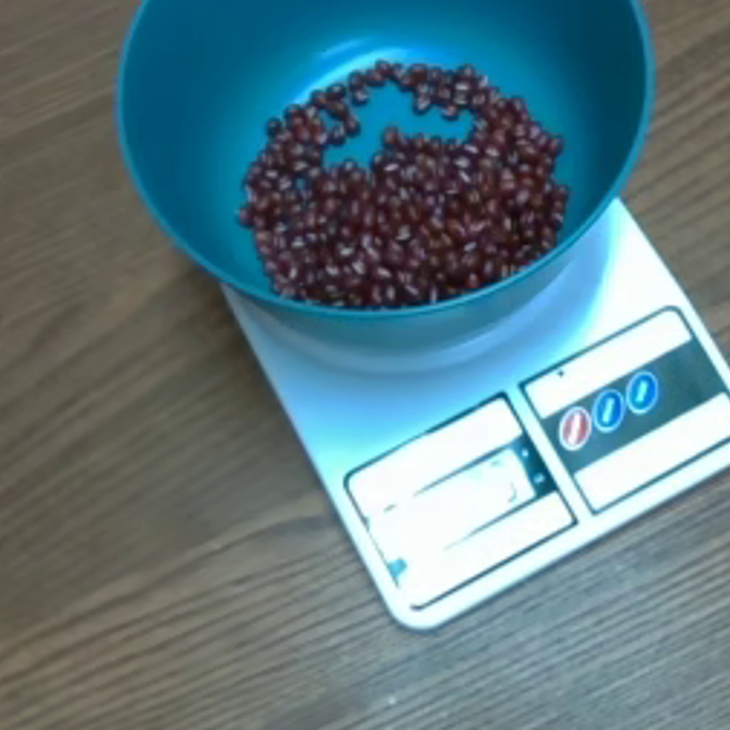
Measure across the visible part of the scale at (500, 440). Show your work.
Physical size ≈ 15.3 cm
Opposite edges: (314, 467), (669, 274)
Size in the image = √((669 − 314)² + (467 − 274)²) = 404 px
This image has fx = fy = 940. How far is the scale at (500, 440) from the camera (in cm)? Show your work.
Depth = focal length × physical size ÷ size in the image = 940 × 15.3 ÷ 404 = 35.6 cm
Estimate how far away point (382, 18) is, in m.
0.358
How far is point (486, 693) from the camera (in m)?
0.339
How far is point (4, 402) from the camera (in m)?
0.378
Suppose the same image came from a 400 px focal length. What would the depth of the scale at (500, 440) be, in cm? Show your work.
Depth = focal length × physical size ÷ size in the image = 400 × 15.3 ÷ 404 = 15.1 cm
